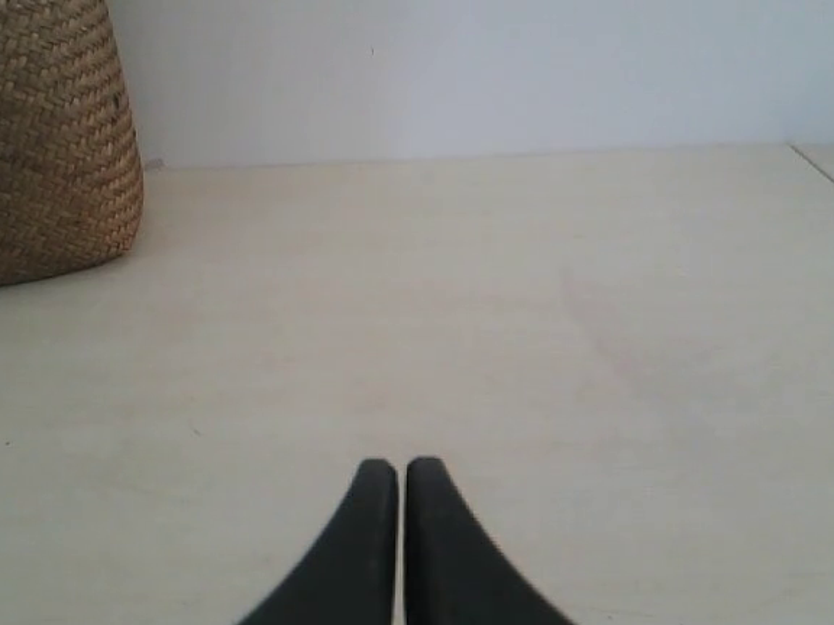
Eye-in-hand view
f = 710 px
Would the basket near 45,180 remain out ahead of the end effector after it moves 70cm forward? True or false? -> false
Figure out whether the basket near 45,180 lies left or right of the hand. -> left
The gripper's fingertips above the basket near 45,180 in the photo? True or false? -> false
